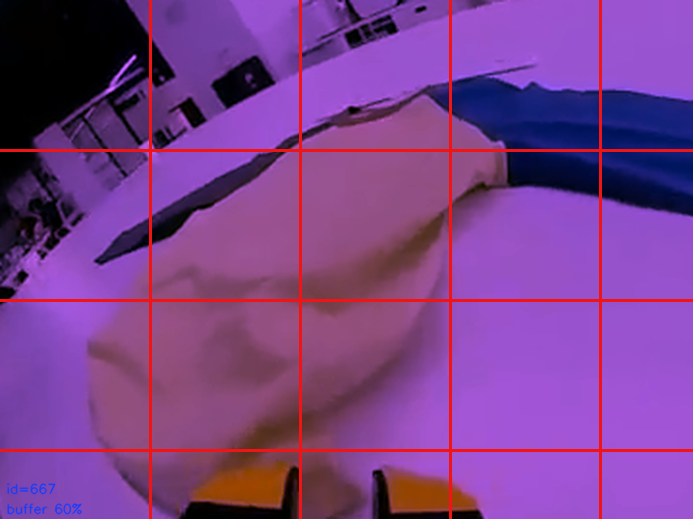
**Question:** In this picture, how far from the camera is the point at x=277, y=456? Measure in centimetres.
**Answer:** 13.0 cm.

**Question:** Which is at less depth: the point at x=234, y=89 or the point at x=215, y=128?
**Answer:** The point at x=215, y=128.

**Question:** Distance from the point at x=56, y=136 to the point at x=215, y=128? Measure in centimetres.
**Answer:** 556.1 cm.

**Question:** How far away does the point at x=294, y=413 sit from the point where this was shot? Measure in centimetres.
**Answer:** 14.1 cm.

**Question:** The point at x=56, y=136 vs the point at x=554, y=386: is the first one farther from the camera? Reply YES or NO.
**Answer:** YES.

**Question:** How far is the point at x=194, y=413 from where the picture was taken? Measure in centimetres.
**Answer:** 16.9 cm.

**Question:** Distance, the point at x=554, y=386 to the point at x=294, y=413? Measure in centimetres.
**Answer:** 9.3 cm.

